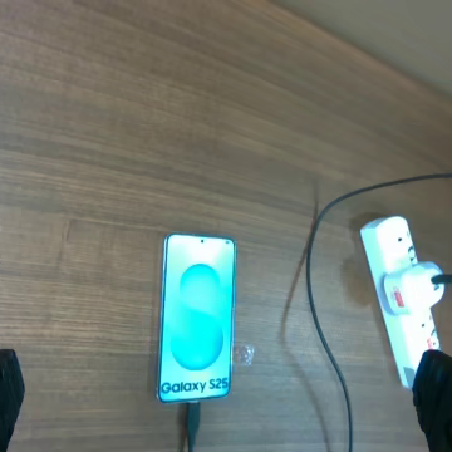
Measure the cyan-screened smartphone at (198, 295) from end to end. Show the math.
Real span ≈ 14.5 cm
Edge pixels: (193, 400), (201, 235)
Apparent span = √((201 − 193)² + (400 − 235)²) = 165 px
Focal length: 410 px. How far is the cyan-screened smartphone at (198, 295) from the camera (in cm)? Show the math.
Distance = focal length × real span / apparent span = 410 × 14.5 / 165 = 36.0 cm
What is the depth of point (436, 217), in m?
0.557
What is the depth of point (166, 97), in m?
0.383
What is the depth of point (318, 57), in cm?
48.2
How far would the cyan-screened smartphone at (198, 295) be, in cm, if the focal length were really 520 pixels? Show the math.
Distance = focal length × real span / apparent span = 520 × 14.5 / 165 = 45.7 cm
